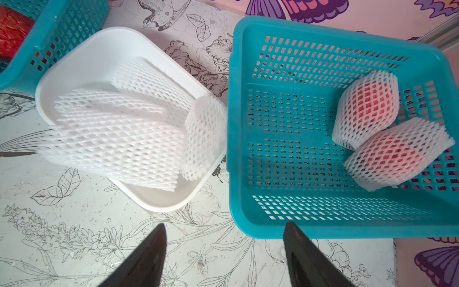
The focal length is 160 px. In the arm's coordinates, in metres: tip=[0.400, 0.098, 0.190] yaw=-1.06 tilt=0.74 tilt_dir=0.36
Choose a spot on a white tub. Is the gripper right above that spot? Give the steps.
White tub: pixel (82, 62)
Where the gripper would land: (211, 203)
Error right in the picture ≈ -0.188 m
Error up in the picture ≈ 0.181 m
Picture right, in the arm's axes = (cos(yaw), sin(yaw)) = (cos(-1.06), sin(-1.06)) = (0.489, -0.872)
Picture up, in the arm's axes = (-sin(yaw), cos(yaw)) = (0.872, 0.489)
Move = error right · picture right + error up · picture up = -0.188 · (0.489, -0.872) + 0.181 · (0.872, 0.489) = (0.066, 0.252) m
Goal = tip + move = (0.400, 0.098) + (0.066, 0.252) = (0.466, 0.350) m
Length of the move = √(0.066² + 0.252²) = 0.260 m
Lined up (within 0.02 m)? 0.260 ≥ 0.02, so no
